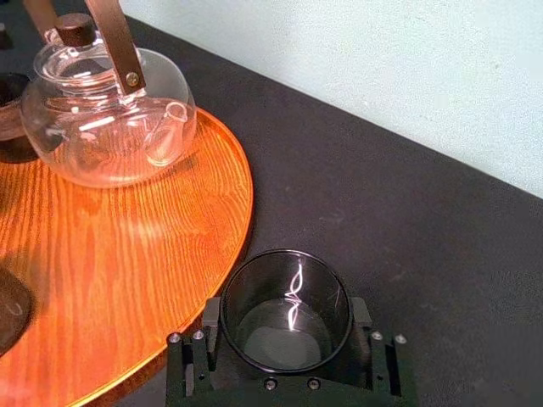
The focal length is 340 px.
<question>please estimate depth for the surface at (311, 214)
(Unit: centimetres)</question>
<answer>27.7 cm</answer>
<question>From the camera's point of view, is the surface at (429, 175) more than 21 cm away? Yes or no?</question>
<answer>yes</answer>
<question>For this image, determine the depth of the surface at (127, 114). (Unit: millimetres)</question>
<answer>254 mm</answer>
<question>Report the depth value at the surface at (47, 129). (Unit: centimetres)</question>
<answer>26.1 cm</answer>
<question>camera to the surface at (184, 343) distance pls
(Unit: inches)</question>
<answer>5.9 in</answer>
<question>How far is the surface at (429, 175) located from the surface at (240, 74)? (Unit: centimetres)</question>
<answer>27.1 cm</answer>
